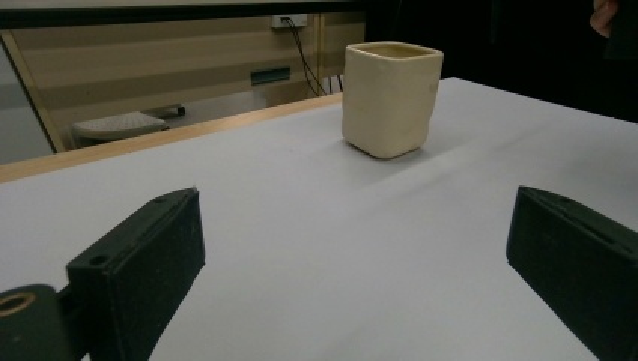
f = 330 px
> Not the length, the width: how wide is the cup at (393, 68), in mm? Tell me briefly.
The cup at (393, 68): about 96 mm.
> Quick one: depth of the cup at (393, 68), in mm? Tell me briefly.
The cup at (393, 68) sits about 299 mm away.
